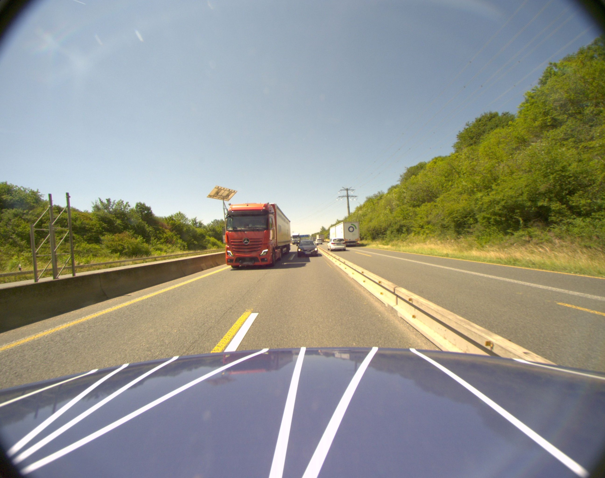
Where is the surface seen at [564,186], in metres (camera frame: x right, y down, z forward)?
(13.46, -2.81, 10.95)

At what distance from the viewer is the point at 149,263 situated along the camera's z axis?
3027 centimetres

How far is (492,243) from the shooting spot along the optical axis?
13879 mm

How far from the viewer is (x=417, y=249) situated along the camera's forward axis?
1883 centimetres

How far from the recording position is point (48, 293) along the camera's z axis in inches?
197

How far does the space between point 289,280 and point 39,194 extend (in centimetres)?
4508

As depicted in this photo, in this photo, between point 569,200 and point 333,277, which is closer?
point 333,277

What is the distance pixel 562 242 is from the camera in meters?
10.3

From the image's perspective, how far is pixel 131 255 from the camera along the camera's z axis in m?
33.8

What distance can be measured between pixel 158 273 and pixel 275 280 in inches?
188

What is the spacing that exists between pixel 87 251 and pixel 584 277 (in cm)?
4426

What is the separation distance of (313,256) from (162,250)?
35.9 meters

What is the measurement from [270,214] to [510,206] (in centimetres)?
1393

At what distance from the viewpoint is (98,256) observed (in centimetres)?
2945

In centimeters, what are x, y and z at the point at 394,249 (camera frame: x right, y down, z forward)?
(985, 92, 2307)

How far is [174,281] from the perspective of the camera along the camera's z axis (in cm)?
945

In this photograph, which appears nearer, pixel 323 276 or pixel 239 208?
pixel 323 276

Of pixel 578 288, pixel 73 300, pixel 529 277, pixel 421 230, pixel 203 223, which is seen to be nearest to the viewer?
pixel 73 300

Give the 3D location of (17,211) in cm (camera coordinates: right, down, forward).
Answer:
(-3423, -359, 2545)

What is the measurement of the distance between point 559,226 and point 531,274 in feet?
18.5

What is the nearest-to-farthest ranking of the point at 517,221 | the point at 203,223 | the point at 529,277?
the point at 529,277
the point at 517,221
the point at 203,223

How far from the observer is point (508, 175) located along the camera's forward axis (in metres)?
16.0

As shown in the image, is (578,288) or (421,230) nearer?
(578,288)
